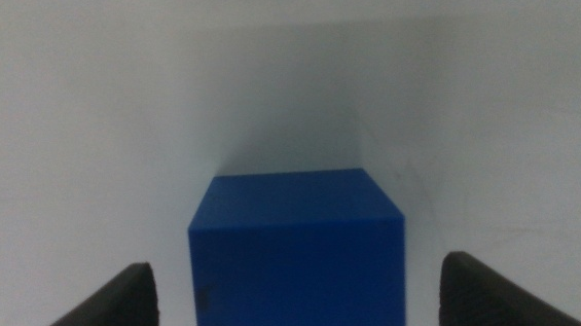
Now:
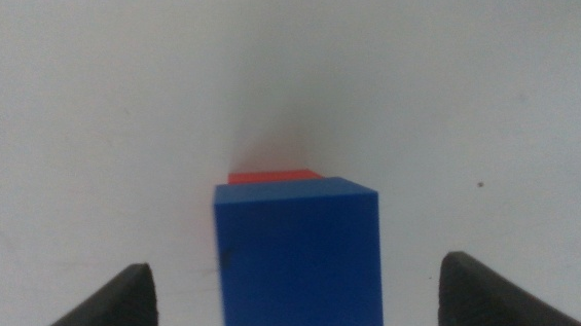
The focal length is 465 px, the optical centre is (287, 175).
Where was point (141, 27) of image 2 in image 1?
out of view
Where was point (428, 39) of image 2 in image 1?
out of view
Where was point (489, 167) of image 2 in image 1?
out of view
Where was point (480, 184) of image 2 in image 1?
out of view
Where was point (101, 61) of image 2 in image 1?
out of view
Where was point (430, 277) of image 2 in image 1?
out of view
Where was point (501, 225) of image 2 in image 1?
out of view
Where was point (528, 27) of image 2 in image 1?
out of view
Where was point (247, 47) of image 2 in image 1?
out of view
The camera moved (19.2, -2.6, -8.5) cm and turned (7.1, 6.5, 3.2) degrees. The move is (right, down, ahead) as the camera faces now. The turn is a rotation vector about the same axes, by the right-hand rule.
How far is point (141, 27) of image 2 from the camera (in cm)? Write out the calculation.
In image 1: out of view, so can't triangulate
Estimated depth: about 24.7 cm
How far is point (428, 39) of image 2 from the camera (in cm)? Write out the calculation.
In image 1: out of view, so can't triangulate
Estimated depth: about 26.9 cm
